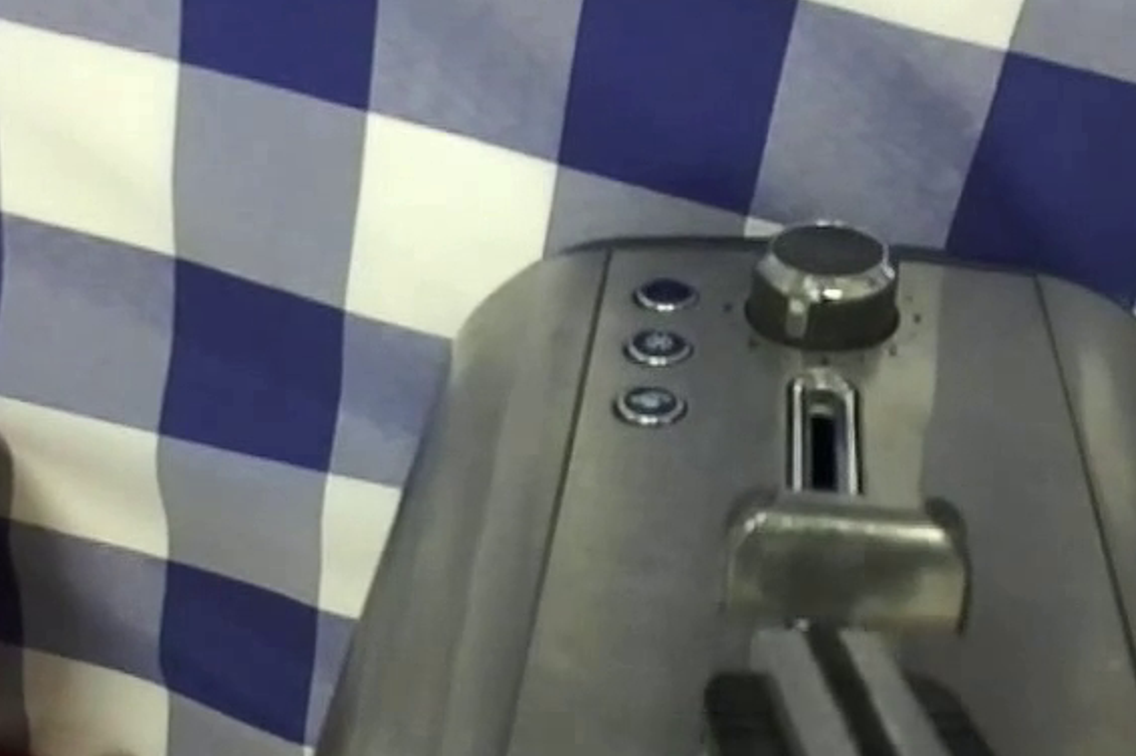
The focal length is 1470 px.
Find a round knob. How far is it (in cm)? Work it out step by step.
Position in the image: (825, 286)
Edges: (756, 281), (896, 290)
Size in pixels = sqrt((896 - 756)^2 + (290 - 281)^2) = 140 px
True size: about 2.4 cm
Distance = focal length * true size / size in pixels = 1470 * 2.4 / 140 = 25.2 cm
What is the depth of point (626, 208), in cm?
30.5
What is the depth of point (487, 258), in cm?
31.6
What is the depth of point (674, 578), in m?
0.209
